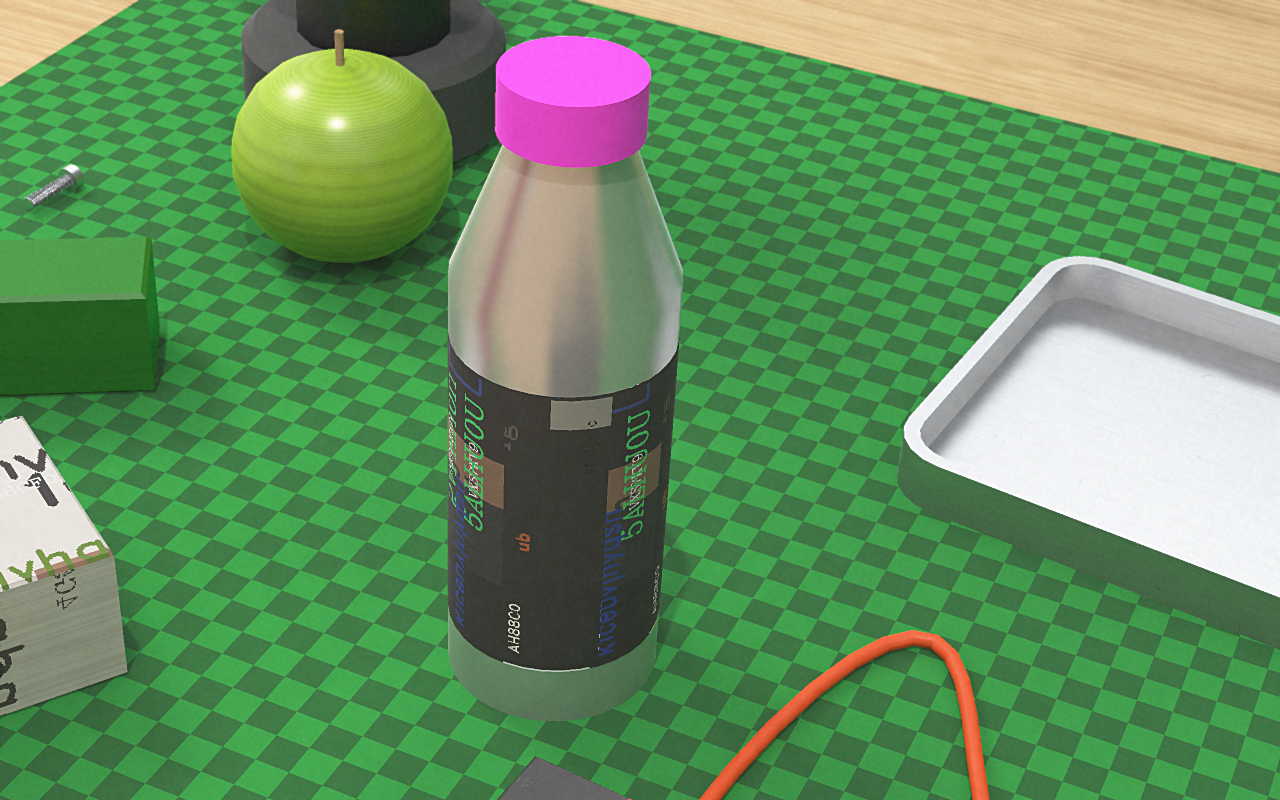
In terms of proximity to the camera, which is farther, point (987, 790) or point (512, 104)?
point (987, 790)

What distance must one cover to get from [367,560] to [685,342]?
12.9 centimetres

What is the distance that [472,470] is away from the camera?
0.455m

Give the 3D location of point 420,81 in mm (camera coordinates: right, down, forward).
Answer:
(-64, -92, 627)

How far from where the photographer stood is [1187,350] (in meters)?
0.618

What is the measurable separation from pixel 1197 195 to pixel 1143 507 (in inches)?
6.97

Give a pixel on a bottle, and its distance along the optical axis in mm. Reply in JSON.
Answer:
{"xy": [561, 391], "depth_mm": 434}

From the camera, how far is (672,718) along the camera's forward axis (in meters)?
0.489

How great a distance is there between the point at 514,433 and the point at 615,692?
78 mm

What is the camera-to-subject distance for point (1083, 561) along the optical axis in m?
0.537

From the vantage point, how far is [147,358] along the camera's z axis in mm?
574

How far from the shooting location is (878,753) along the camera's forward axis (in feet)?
1.585

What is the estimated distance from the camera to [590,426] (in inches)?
17.31

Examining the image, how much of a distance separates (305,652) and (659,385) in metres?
0.116

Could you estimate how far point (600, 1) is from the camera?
2.357 metres

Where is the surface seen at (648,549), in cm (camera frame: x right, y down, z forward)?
(0.2, 3.3, 47.1)

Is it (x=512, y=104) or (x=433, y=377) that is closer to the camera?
(x=512, y=104)

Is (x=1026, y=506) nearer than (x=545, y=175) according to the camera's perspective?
No
